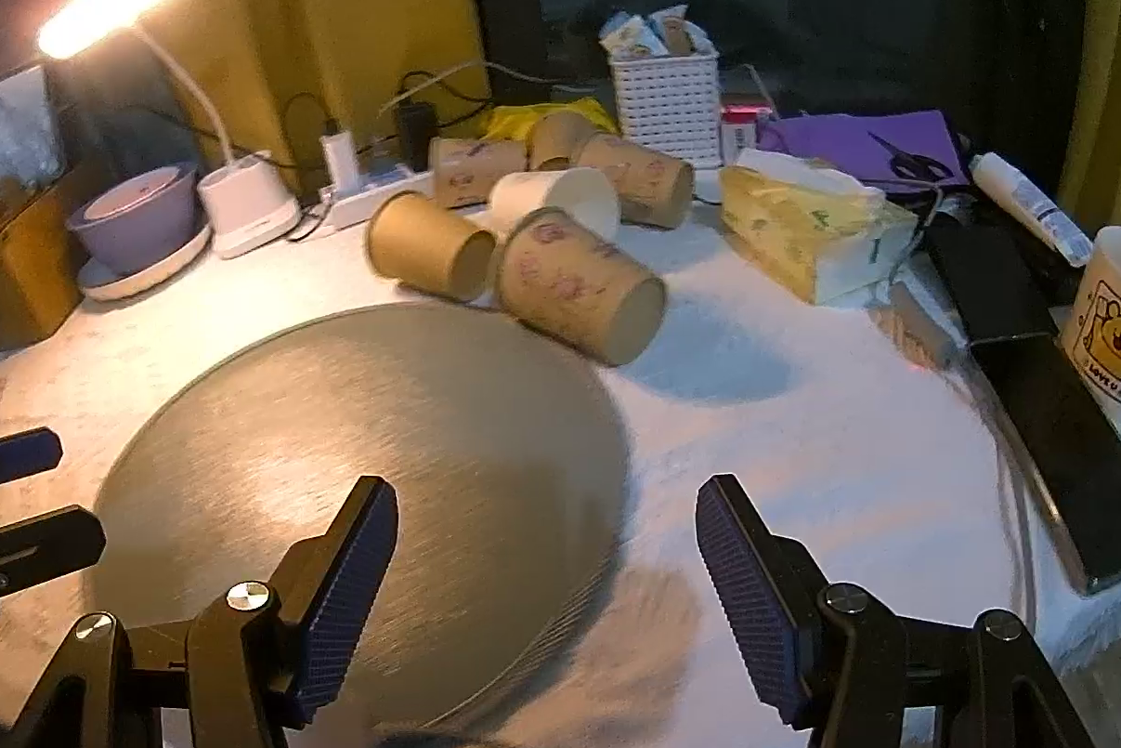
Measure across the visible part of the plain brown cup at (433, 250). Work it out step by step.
True size ≈ 6.2 cm
Opposite edges: (414, 290), (454, 210)
Apparent size = sqrt((454 - 414)^2 + (290 - 210)^2) = 89 px
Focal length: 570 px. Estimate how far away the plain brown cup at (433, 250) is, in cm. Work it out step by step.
Distance = focal length * true size / apparent size = 570 * 6.2 / 89 = 39.7 cm
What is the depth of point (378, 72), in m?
0.53
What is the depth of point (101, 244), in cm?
45.0
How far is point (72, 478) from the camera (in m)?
0.28
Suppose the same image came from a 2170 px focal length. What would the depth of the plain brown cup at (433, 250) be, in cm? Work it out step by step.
Distance = focal length * true size / apparent size = 2170 * 6.2 / 89 = 151.2 cm
